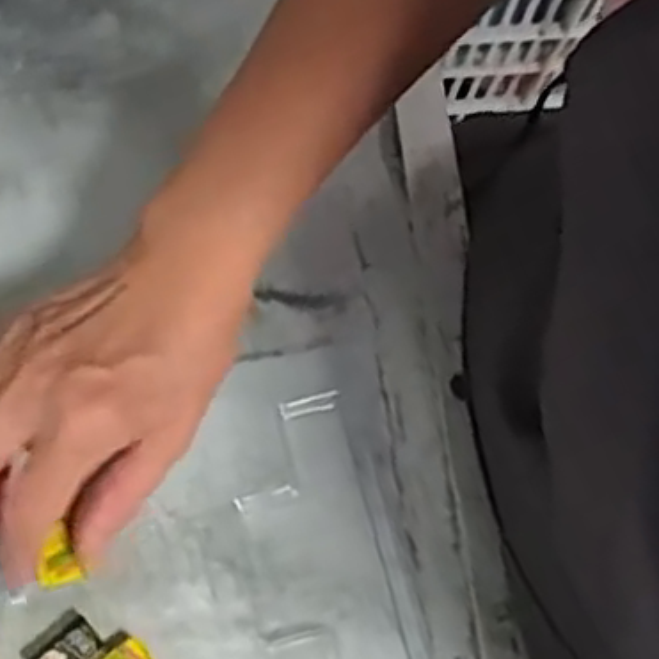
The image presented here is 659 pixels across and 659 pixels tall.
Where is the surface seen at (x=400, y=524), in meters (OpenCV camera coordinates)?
(0.027, 0.078, 0.438)

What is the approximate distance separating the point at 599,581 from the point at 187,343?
15.7 cm

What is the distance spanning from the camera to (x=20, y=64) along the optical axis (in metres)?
0.485

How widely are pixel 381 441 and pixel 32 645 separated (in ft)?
0.522

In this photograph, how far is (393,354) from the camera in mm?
459

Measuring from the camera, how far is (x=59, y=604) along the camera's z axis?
0.407 metres

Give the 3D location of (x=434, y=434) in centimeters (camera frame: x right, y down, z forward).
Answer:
(4.2, 4.2, 44.9)

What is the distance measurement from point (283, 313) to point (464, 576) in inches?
5.03

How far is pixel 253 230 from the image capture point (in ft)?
1.279

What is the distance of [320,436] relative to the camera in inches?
17.29

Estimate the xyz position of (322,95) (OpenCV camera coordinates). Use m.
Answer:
(-0.003, -0.087, 0.385)

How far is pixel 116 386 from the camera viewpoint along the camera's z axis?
1.199ft

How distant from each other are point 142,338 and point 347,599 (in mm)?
135

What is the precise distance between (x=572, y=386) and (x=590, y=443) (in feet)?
0.063

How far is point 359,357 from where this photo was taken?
0.455 m

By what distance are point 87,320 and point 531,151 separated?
239mm

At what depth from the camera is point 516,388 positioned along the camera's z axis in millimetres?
398

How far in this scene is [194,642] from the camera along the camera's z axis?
1.344 feet
